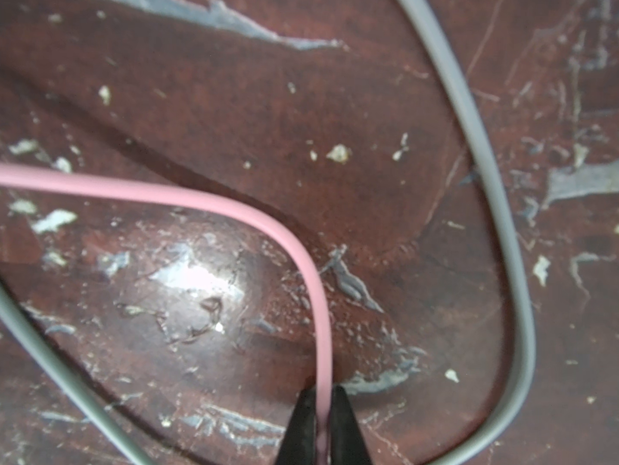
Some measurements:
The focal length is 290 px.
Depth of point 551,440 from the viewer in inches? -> 3.9
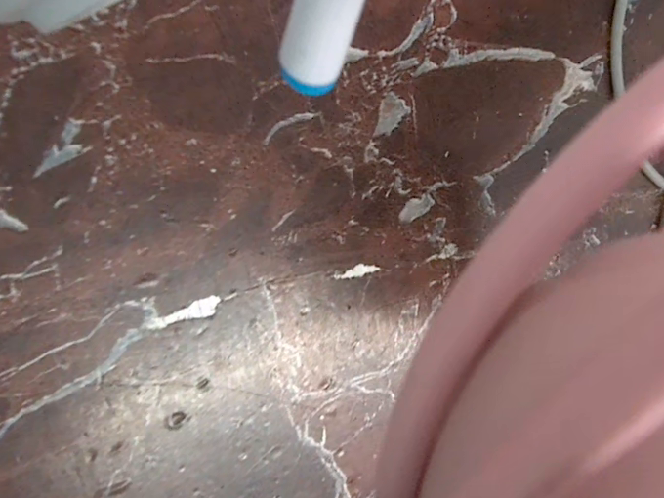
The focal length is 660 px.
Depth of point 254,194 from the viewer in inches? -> 7.8
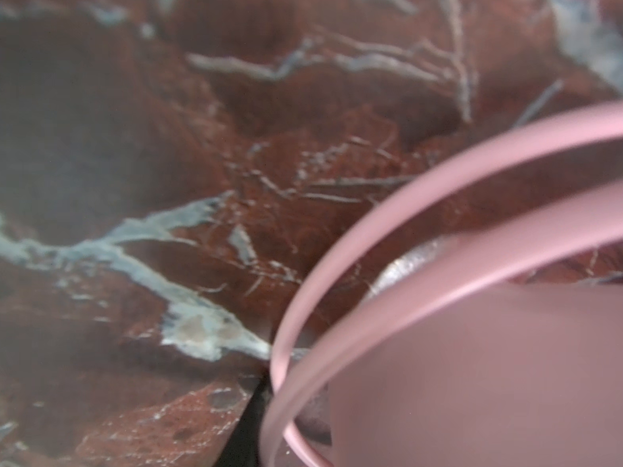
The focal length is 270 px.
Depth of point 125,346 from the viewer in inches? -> 3.0
